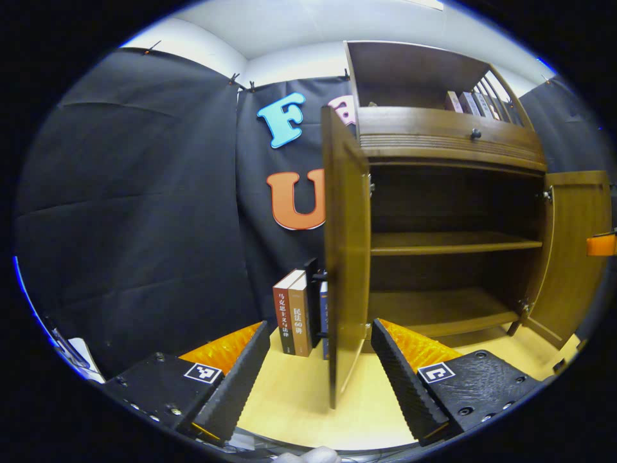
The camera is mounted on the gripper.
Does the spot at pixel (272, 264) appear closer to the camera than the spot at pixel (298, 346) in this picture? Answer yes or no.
no

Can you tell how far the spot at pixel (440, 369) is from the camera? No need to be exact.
6 cm

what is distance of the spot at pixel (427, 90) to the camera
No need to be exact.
61 cm

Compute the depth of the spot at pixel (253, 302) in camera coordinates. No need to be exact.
96 cm

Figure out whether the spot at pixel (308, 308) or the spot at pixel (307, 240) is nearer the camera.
the spot at pixel (308, 308)

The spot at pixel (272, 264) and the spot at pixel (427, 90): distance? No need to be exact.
124 cm

